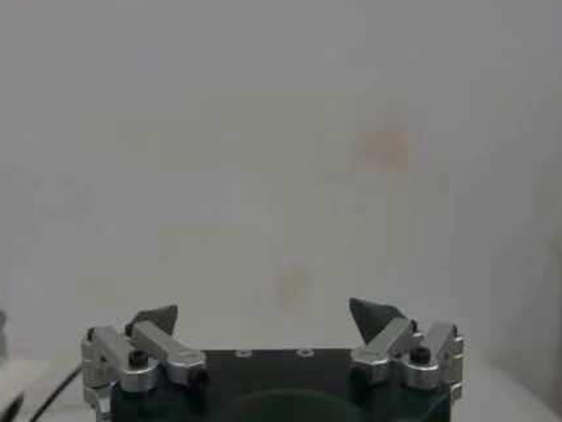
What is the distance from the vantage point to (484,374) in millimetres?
598

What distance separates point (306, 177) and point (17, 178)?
41.4 cm

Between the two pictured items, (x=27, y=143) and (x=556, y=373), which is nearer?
(x=27, y=143)

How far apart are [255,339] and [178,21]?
45.4 centimetres

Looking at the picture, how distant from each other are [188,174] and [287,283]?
0.206 meters

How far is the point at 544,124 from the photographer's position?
598mm

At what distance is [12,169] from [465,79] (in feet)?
2.099

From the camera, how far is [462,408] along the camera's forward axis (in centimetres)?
52.8

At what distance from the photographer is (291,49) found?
57.4cm

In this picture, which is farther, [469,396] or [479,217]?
[479,217]

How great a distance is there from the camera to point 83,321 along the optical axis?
1.988ft

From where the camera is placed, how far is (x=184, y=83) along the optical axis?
1.882 feet

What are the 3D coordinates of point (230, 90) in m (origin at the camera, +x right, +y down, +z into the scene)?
(-0.070, -0.163, 0.577)

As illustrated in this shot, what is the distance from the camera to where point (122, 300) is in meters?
0.604

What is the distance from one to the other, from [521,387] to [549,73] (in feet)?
1.337

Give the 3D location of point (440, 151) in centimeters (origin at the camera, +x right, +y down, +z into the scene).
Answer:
(21.4, -8.0, 59.6)

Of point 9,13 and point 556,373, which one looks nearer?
point 9,13

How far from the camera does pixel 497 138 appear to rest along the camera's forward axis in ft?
1.960

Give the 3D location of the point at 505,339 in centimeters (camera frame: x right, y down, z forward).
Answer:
(31.5, 18.1, 62.7)

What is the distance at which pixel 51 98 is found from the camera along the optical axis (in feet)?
1.869

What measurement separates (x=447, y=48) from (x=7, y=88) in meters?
0.604
